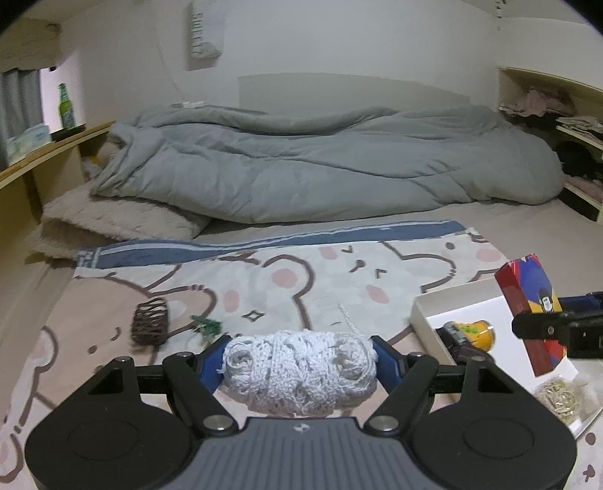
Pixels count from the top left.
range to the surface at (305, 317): 44.4 centimetres.
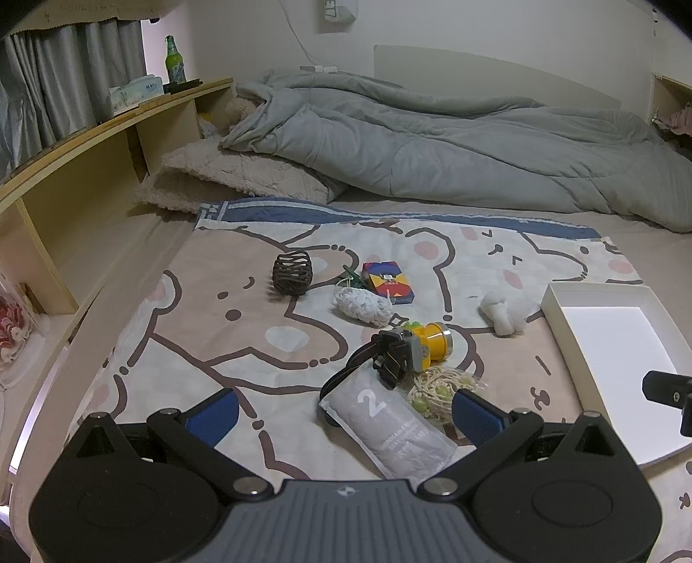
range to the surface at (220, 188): 66.1 centimetres.
